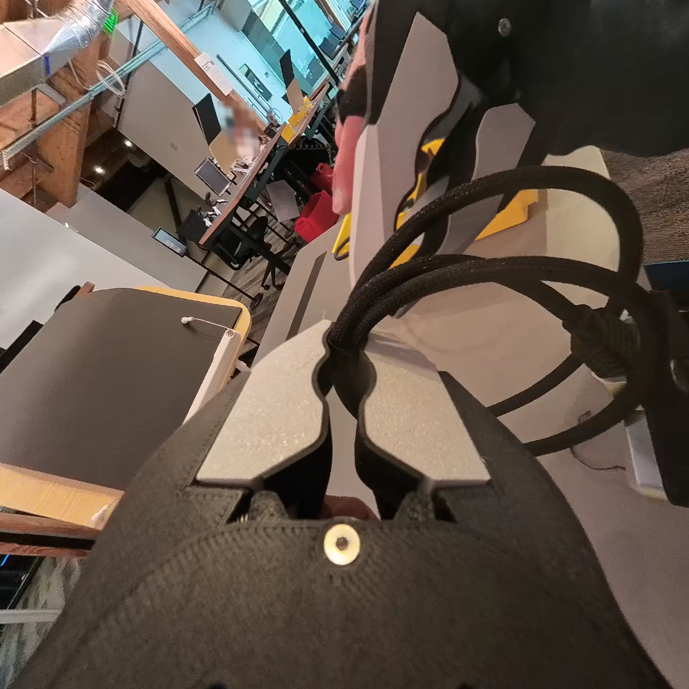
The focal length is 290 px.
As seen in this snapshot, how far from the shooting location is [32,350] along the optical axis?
0.49 m

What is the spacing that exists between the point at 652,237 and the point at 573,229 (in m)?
0.95

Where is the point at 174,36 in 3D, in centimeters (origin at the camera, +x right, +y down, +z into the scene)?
(-195.2, -353.1, 331.4)

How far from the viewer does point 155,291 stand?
49.8 cm

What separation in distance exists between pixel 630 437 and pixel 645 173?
147.5 cm

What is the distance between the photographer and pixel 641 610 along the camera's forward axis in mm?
173

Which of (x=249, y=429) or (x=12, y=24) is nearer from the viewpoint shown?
(x=249, y=429)

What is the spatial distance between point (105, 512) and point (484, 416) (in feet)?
1.42

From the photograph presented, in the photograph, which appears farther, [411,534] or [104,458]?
[104,458]

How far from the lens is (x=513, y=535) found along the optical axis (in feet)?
0.18

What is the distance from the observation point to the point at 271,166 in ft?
8.31

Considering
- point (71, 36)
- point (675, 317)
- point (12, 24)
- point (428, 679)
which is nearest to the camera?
point (428, 679)

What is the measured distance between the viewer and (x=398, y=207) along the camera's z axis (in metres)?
0.11

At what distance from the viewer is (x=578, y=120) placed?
20.0cm

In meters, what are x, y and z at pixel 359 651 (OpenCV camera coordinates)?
(0.002, 0.041, 0.039)

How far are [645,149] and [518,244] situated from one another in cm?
15.1

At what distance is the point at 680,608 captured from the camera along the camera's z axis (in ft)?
0.54

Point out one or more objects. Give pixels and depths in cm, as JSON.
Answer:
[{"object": "black switch", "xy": [671, 410], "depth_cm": 9.9}, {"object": "black plug", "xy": [596, 343], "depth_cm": 10.5}]
